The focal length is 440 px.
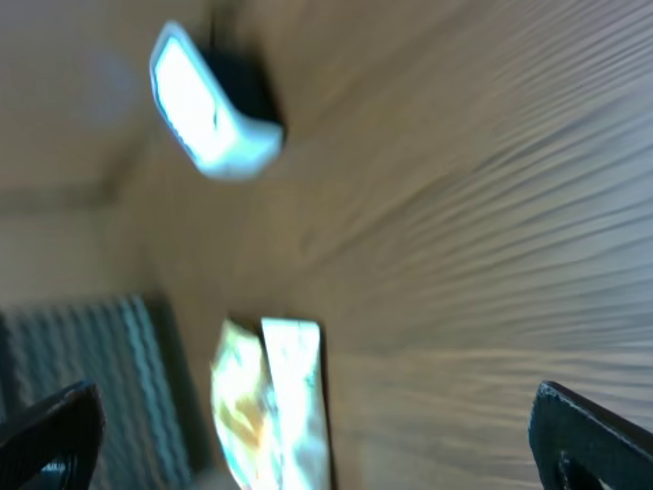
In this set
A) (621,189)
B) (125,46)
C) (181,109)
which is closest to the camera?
(621,189)

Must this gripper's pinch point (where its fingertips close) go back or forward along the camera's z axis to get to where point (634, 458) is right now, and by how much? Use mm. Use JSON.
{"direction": "back", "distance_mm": 29}

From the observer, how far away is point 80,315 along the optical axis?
0.685 m

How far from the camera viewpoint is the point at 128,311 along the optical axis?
2.404 ft

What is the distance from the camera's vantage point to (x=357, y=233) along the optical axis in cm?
37.7

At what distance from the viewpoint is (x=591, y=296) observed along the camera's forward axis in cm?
24.0

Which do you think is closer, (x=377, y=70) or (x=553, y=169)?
(x=553, y=169)

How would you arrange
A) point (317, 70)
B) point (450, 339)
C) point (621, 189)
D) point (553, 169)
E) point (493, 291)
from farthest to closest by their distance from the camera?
point (317, 70) → point (450, 339) → point (493, 291) → point (553, 169) → point (621, 189)

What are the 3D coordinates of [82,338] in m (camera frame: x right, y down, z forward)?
(-0.382, 0.146, 0.677)

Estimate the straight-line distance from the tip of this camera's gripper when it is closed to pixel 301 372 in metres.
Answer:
0.353

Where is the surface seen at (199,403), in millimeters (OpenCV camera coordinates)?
(-220, 274, 755)

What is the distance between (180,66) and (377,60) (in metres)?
0.190

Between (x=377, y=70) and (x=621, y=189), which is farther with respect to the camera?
(x=377, y=70)

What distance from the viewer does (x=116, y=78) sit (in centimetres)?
53.9

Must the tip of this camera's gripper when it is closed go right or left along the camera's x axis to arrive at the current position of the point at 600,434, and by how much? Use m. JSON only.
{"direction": "right", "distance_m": 0.048}

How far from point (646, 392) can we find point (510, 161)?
0.461 feet

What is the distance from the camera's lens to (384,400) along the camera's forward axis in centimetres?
38.2

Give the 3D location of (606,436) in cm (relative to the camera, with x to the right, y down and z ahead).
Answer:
(4.5, 3.1, 7.2)

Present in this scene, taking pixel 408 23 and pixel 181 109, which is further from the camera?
pixel 181 109

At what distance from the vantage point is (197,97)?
404 mm

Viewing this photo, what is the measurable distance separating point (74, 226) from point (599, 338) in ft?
3.884

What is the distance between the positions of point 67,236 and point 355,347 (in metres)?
0.984

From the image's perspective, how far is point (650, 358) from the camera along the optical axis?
223 millimetres

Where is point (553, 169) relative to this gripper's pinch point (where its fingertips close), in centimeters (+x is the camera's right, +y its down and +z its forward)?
(12.8, -7.6, 15.0)

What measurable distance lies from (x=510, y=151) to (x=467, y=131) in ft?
0.106

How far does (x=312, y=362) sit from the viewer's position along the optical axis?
1.426ft
